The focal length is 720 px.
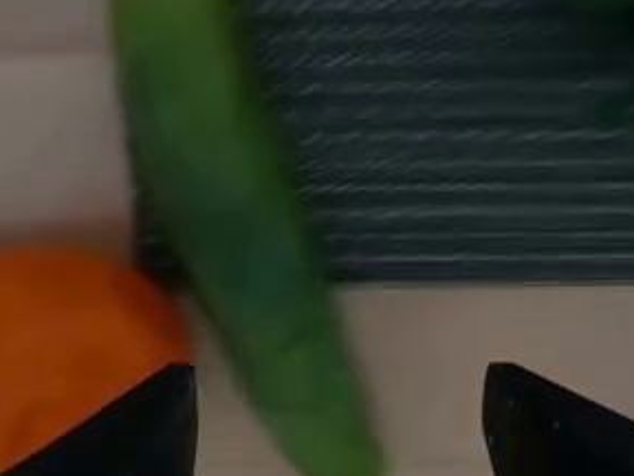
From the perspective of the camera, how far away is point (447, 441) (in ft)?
0.761

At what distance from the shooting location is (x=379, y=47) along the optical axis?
0.644 feet

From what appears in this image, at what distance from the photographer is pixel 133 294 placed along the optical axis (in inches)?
7.01

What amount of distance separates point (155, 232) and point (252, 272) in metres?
0.044

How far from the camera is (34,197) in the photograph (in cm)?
20.6

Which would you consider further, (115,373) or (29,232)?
(29,232)

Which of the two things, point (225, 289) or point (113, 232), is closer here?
point (225, 289)

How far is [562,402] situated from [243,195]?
4.06 inches

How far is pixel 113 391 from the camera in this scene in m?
0.166

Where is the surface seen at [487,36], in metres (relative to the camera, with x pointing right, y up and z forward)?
(0.045, 0.054, 0.196)

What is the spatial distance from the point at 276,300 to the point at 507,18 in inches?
3.82

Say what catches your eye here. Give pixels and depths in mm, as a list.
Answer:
- cucumber [232,223]: 177 mm
- orange [14,358]: 161 mm

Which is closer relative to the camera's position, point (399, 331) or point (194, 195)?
point (194, 195)

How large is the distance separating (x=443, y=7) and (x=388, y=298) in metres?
0.084

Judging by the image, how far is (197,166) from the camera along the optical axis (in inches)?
6.88

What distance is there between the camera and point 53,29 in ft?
0.635

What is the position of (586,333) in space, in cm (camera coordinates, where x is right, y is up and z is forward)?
(8.3, -3.0, 22.2)

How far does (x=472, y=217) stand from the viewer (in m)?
0.210
